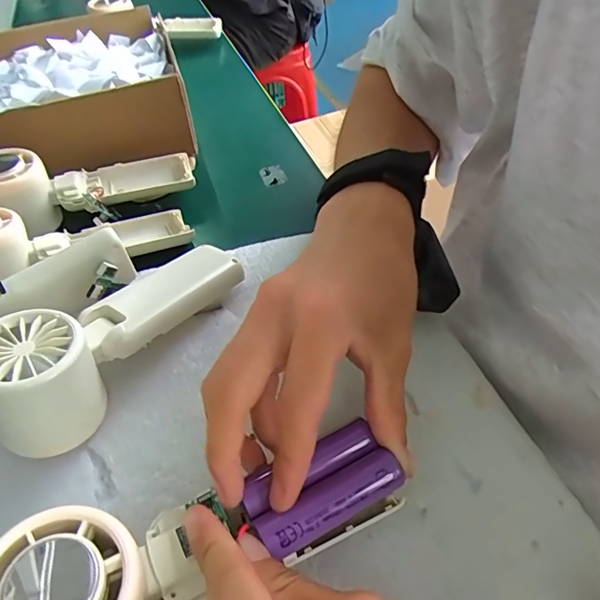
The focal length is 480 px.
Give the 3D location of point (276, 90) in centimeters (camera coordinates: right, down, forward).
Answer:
(-9.3, -79.4, 187.7)

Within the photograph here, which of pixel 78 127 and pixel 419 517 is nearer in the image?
pixel 419 517

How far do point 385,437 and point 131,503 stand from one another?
125 millimetres

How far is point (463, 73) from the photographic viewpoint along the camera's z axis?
28.7cm

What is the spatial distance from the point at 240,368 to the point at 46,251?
0.20m

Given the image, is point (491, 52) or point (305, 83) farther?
point (305, 83)

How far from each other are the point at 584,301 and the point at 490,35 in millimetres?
144

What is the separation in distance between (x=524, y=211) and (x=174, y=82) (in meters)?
0.30

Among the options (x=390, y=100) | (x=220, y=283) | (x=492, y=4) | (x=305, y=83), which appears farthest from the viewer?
(x=305, y=83)

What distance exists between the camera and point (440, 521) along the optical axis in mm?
218

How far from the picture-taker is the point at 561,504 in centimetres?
22.1

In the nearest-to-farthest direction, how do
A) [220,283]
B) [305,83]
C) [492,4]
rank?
[492,4]
[220,283]
[305,83]

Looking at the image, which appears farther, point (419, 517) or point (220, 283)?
point (220, 283)

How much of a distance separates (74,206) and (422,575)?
0.34m

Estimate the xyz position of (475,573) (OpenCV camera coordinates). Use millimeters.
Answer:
(73, 114, 201)

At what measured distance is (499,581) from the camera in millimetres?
199

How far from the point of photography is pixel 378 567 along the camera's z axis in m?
0.20

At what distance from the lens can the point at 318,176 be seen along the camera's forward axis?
0.42m

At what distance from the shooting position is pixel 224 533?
170 millimetres

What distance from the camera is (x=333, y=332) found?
0.18 m

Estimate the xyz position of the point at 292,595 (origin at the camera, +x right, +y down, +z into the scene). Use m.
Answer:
(-0.003, 0.097, 0.155)

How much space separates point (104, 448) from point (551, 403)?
0.22 m

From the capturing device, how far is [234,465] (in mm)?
188
